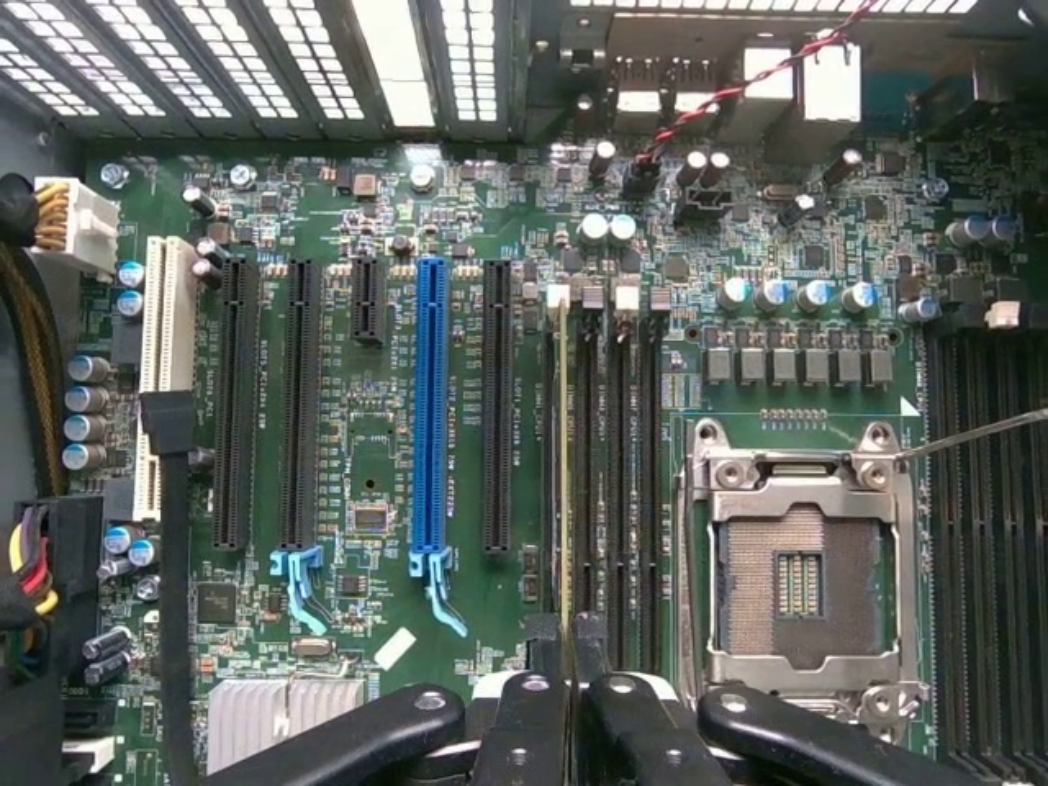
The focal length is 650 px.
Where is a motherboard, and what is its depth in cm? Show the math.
Pixel: (500, 388)
Edge pixels: (68, 465), (990, 454)
Size in pixels = sqrt((990 - 68)**2 + (465 - 454)**2) = 922 px
Real size ~ 29.0 cm
Distance = focal length * real size / size in pixels = 650 * 29.0 / 922 = 20.4 cm
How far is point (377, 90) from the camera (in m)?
0.185
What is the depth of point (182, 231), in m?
0.209
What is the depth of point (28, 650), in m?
0.173
